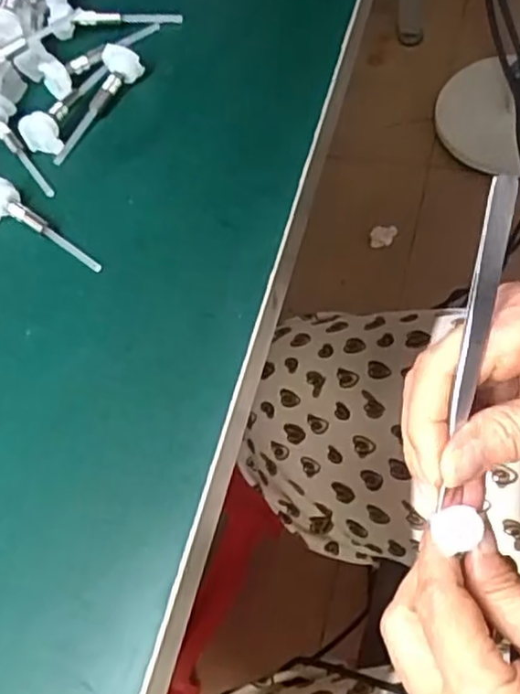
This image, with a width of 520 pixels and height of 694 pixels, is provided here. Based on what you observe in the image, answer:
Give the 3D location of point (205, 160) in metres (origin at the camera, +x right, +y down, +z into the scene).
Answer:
(-0.024, -0.085, 0.321)

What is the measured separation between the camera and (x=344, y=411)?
1.676 feet

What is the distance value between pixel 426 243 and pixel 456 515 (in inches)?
34.46

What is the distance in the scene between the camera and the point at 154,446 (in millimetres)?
254

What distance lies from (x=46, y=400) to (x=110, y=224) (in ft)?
0.27

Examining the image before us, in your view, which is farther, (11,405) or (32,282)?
(32,282)

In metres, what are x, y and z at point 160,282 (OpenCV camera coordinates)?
(-0.040, -0.027, 0.291)

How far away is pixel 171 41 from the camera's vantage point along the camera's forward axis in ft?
1.18

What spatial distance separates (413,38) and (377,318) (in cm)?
83.3

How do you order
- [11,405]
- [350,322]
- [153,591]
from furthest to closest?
[350,322]
[11,405]
[153,591]

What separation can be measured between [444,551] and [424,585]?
0.02 meters

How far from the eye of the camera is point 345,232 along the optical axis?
107.8 centimetres

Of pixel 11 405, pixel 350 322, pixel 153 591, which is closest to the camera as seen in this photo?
pixel 153 591

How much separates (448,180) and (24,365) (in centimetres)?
90.7

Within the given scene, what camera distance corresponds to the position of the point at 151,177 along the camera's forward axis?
320 mm

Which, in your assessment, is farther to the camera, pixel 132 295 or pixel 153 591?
pixel 132 295

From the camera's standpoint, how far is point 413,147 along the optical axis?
3.589 ft

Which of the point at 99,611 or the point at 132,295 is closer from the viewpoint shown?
the point at 99,611

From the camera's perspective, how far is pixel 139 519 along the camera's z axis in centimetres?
24.2

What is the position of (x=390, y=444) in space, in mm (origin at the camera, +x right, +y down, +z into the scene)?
(94, 70, 487)

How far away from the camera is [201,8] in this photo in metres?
0.37

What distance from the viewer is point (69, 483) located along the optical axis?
253mm

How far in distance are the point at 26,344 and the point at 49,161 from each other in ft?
0.32
